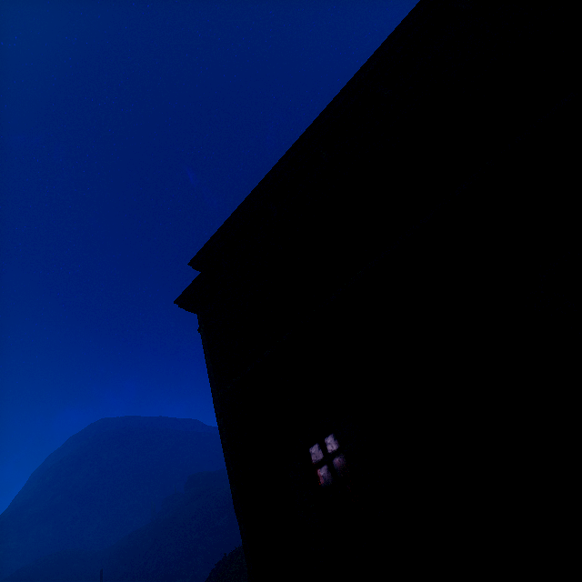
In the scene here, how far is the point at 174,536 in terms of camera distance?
1972 inches

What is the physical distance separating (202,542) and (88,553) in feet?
103

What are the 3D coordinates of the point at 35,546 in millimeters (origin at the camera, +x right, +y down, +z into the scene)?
(-58565, 58774, 66812)

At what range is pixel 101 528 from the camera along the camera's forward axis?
70.3 metres

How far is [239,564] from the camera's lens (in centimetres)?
1939

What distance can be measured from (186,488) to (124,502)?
28482mm

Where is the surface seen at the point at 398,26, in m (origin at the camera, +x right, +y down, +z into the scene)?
(2.22, -5.43, 5.98)

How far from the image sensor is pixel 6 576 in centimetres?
6047

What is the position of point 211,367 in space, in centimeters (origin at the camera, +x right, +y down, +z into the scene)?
(-181, 175, 662)

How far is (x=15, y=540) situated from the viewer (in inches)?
2687

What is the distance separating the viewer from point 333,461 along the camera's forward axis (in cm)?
762

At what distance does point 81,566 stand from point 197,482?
23922 mm

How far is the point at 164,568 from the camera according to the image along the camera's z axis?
1796 inches

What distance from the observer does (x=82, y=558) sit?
2248 inches

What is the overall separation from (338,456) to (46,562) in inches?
3247

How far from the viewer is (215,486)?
60.2 meters
